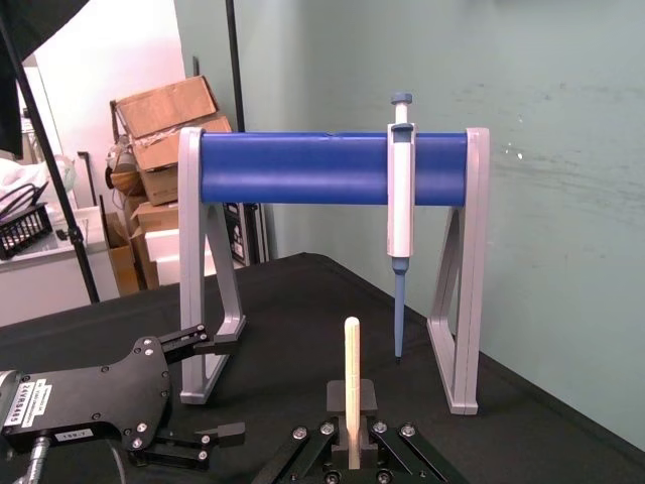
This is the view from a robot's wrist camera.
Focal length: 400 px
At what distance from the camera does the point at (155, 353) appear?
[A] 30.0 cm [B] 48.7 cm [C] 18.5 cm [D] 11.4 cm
[A] 30.0 cm
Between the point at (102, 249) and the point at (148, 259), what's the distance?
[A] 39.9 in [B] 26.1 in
[B] 26.1 in
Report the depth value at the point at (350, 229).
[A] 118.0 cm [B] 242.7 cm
[A] 118.0 cm
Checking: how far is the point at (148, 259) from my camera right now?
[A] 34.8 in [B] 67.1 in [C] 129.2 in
[B] 67.1 in
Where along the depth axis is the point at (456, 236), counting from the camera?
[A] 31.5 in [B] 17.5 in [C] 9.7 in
[B] 17.5 in
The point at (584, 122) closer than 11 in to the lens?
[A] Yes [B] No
[B] No
